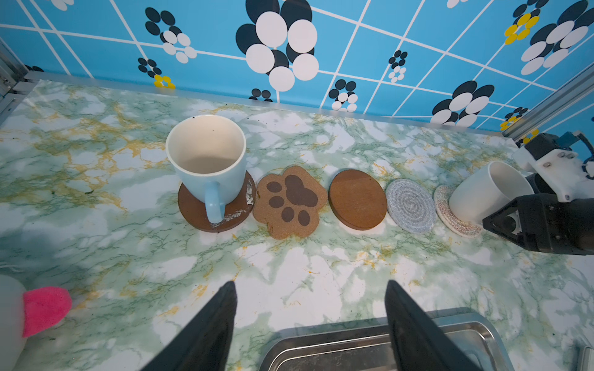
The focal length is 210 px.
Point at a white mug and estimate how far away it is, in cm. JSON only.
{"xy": [475, 191], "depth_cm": 35.7}
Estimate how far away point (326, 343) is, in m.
0.26
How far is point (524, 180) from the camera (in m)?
0.35
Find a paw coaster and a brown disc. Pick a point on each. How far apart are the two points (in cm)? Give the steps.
Paw coaster: pixel (291, 200), depth ~ 35.4 cm
Brown disc: pixel (355, 194), depth ~ 38.3 cm
Offset across the image ~ 11.6 cm
Depth offset = 38.3 - 35.4 = 2.9 cm
Distance = sqrt(offset across the image**2 + depth offset**2) = sqrt(11.6**2 + 2.9**2) = 12.0 cm
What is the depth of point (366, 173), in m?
0.43
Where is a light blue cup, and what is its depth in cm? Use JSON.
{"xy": [205, 144], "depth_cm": 28.1}
